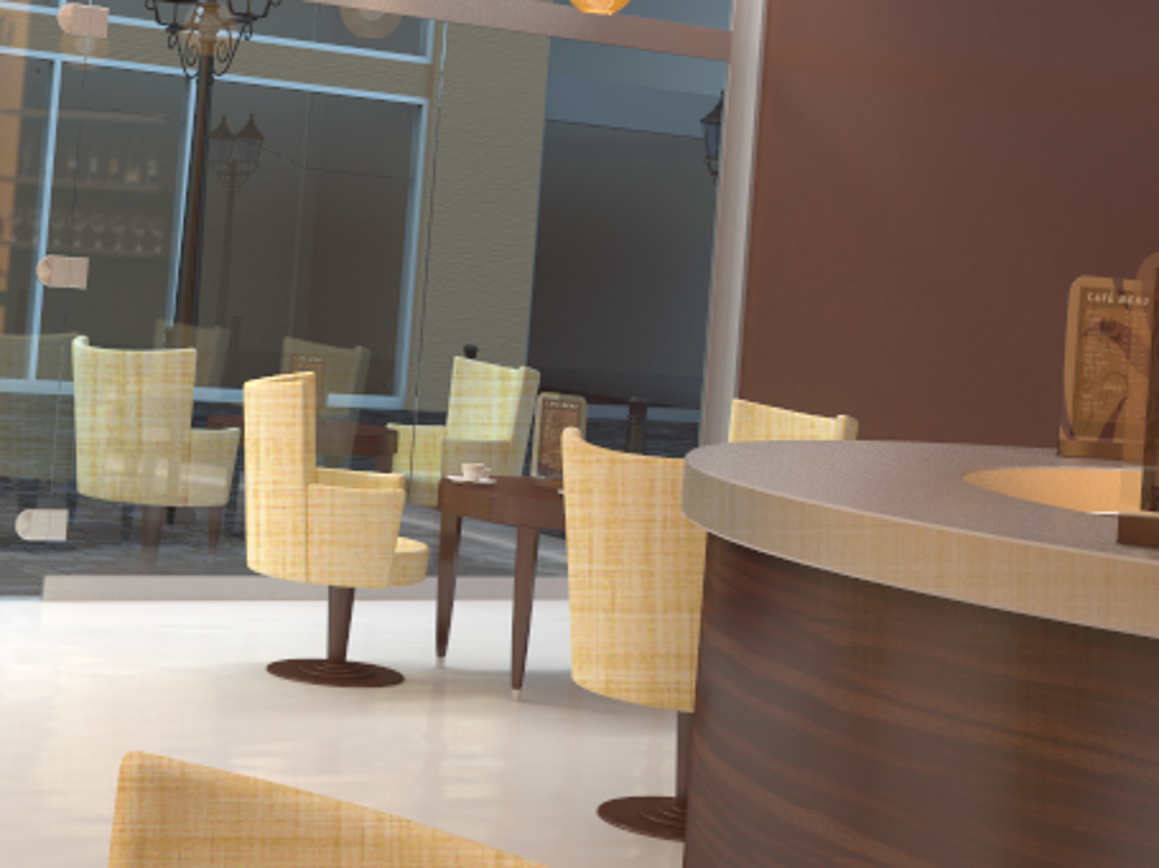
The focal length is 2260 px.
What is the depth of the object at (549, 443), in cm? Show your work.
Edge pixels: (561, 392), (556, 485)
Physical size ≈ 33.1 cm
Apparent size = √((561 − 556)² + (485 − 392)²) = 93 px
Depth = focal length × physical size / apparent size = 2260 × 33.1 / 93 = 804.4 cm
